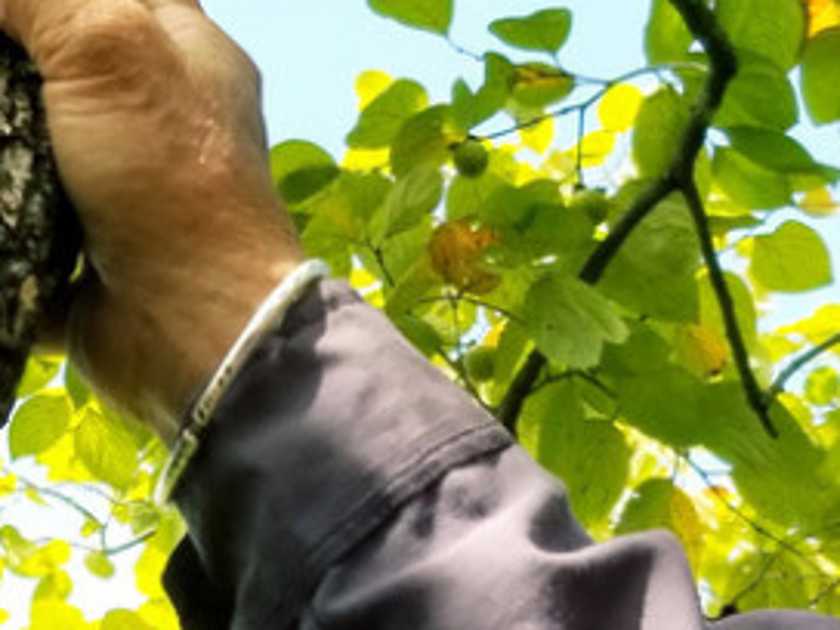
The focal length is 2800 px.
Okay, the thin twig @ x=724, y=301 versus the jacket cuff @ x=310, y=470: which one's closer to the camera? Answer in a sentence.
When the thin twig @ x=724, y=301 and the jacket cuff @ x=310, y=470 are compared by distance to the camera, the closer is the jacket cuff.

What's the grasp width for the thin twig @ x=724, y=301? Tell me briefly.
In reality, the thin twig @ x=724, y=301 is 7 mm wide.

